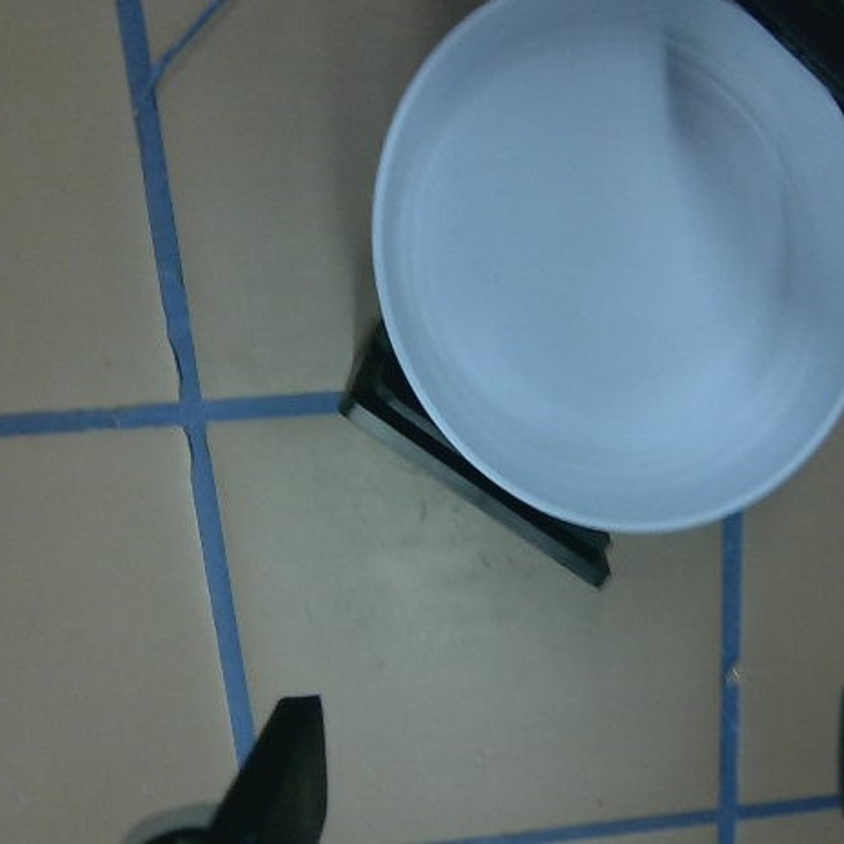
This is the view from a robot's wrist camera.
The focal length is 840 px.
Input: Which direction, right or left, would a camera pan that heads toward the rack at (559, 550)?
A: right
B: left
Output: A: right
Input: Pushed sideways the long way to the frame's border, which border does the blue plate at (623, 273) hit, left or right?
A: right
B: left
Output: B: left
